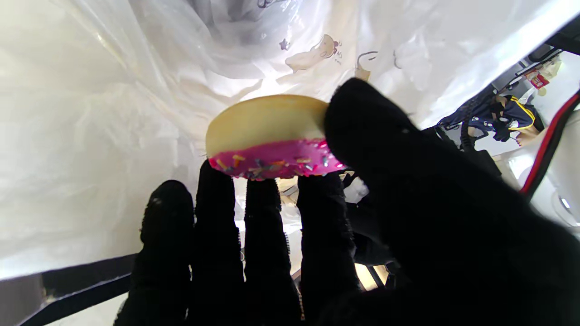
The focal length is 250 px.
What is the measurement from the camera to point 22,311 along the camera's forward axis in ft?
0.438

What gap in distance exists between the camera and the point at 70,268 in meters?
0.135

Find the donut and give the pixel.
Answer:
(269, 136)

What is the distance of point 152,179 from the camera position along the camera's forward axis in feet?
0.640

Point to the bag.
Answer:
(82,113)

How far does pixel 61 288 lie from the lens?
127 mm

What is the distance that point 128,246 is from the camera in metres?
0.167

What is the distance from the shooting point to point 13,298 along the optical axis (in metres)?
0.134

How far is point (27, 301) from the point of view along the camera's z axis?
12.7 cm
